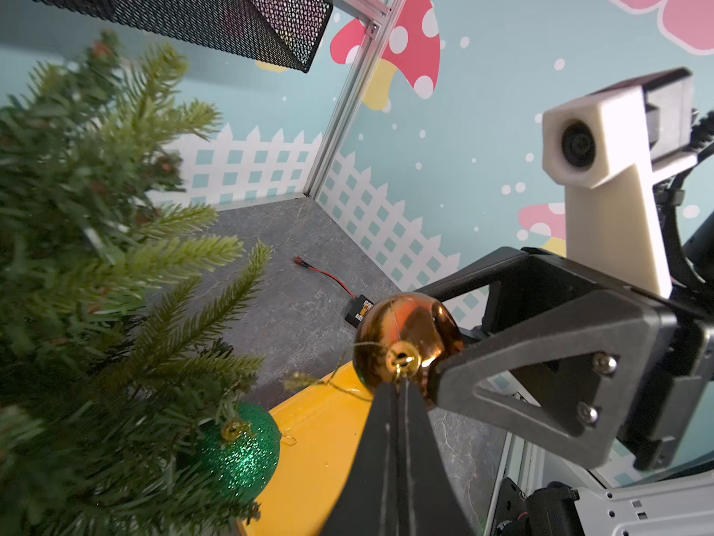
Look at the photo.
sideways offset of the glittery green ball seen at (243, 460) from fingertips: left by 85 millimeters
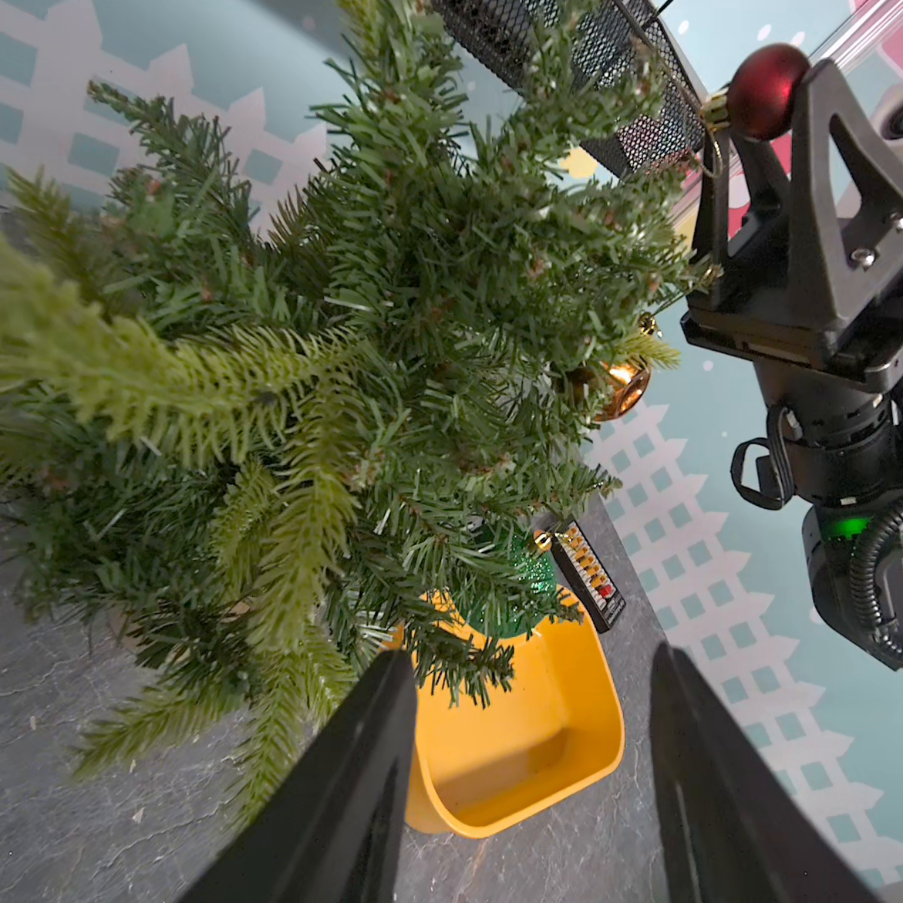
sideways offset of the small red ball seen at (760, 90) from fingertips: right by 82 millimeters
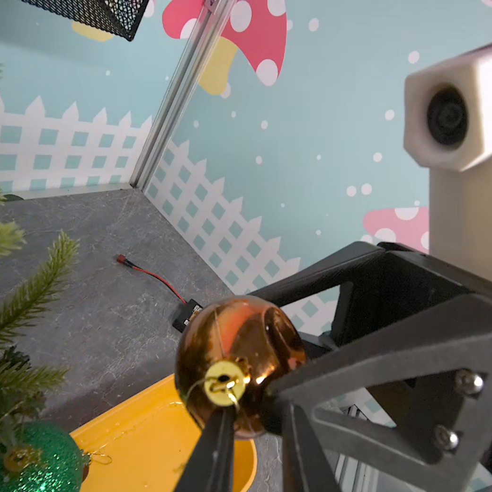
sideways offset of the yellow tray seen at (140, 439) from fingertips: left by 147 millimeters
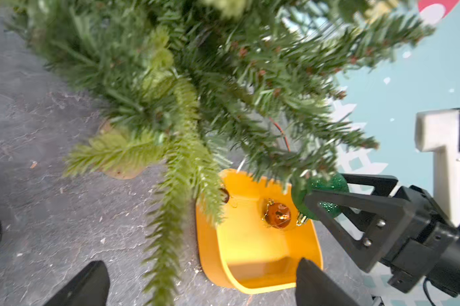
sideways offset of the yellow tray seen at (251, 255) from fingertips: right by 95 millimeters
